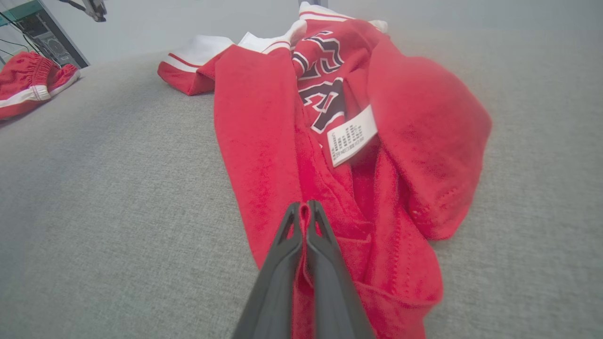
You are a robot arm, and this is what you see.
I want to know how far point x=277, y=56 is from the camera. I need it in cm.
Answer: 18.8cm or so.
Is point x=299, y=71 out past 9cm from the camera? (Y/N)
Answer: Y.
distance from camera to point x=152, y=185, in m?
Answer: It's about 0.159m away.
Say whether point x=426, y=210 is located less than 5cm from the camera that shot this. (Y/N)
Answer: N.
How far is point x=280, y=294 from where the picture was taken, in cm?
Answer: Maybe 6.1cm.
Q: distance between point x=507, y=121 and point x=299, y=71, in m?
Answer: About 0.147m apart.
